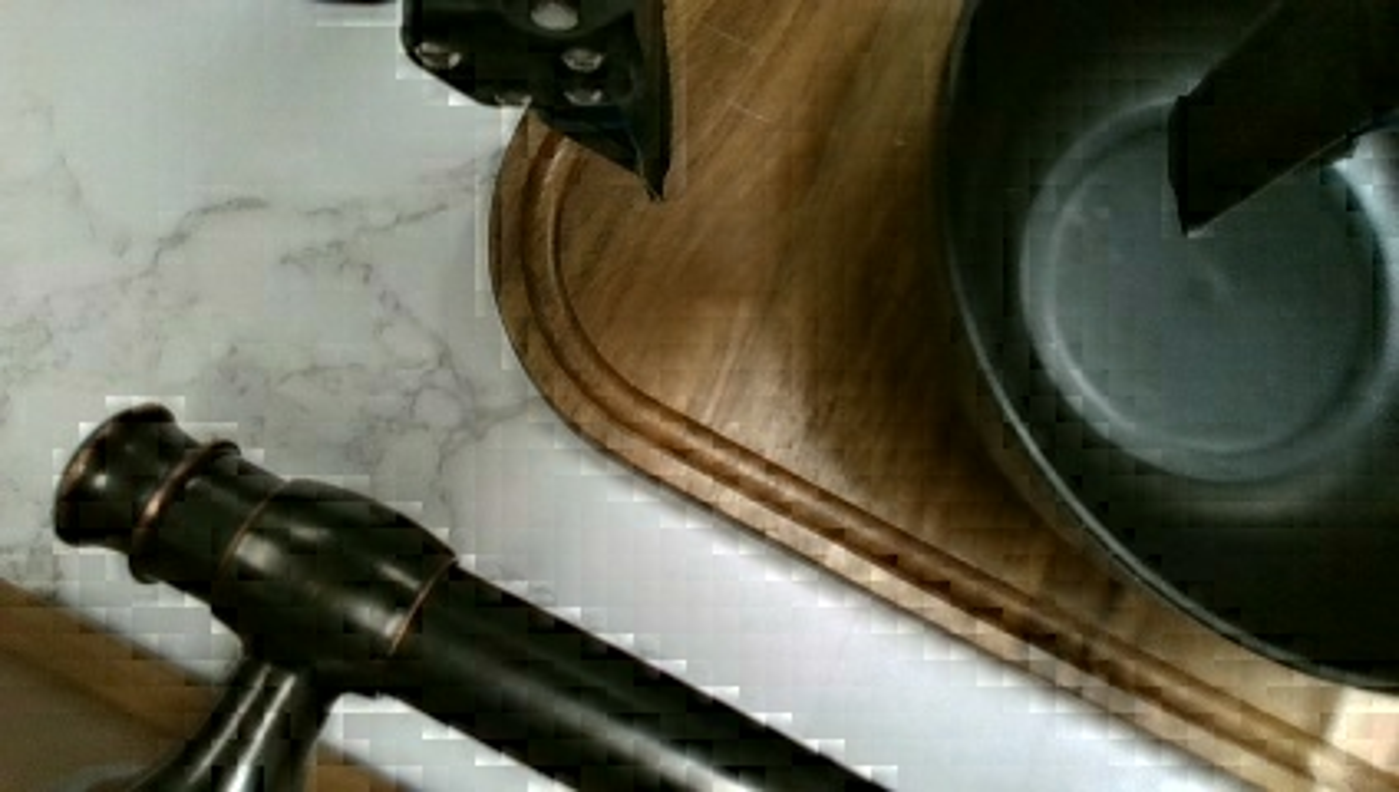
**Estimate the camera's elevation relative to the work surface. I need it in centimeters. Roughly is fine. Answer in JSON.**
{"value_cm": 24}

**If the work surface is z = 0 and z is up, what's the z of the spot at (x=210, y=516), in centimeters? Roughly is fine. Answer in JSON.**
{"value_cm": 9}

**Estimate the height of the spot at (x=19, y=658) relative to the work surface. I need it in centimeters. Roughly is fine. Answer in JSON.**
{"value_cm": 2}

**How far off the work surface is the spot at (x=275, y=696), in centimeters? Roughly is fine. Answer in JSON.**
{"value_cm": 8}

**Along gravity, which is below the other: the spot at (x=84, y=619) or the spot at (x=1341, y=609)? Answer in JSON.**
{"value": "spot at (x=84, y=619)"}

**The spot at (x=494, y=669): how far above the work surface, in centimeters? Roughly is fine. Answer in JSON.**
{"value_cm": 8}

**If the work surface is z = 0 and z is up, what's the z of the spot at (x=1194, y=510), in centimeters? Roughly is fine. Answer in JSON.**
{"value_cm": 2}

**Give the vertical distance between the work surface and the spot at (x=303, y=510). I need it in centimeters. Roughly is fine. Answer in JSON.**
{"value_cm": 8}

